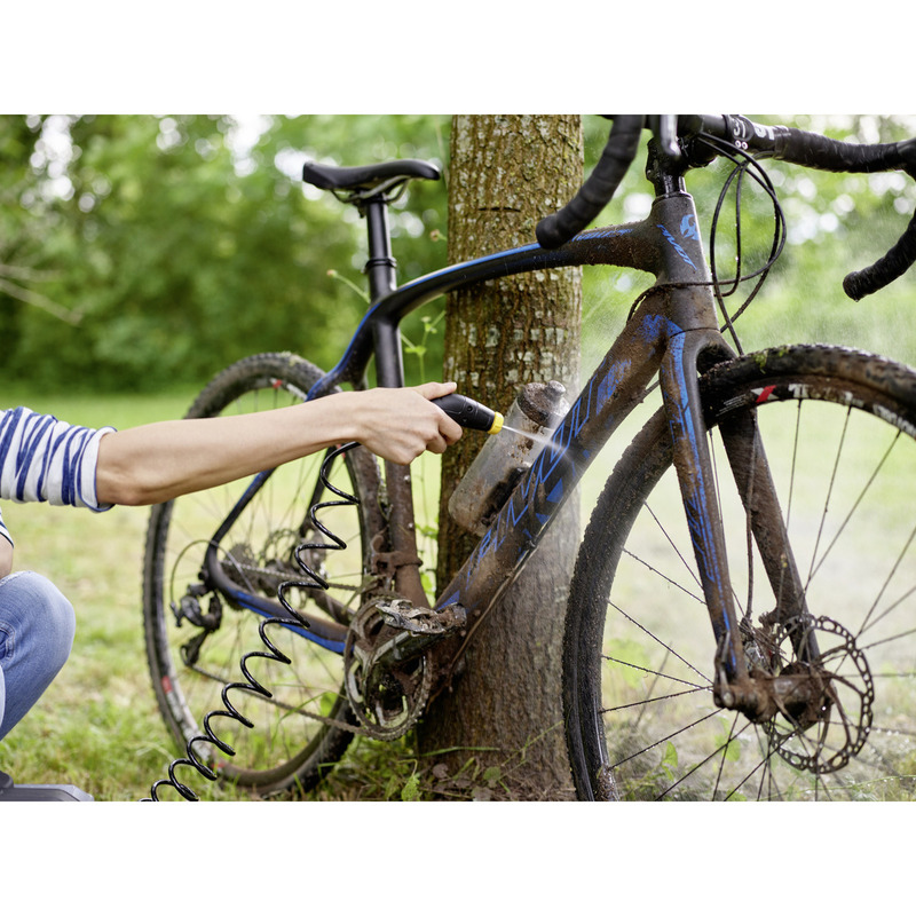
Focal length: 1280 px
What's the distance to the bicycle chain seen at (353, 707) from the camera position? Around 73.0 in.
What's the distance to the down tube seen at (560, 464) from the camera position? Around 65.6 in.
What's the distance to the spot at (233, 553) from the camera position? Around 85.6 in.
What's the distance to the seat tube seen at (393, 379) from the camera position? Around 75.6 in.
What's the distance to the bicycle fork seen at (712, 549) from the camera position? Around 59.0 in.
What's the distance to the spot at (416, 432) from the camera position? Around 63.6 in.
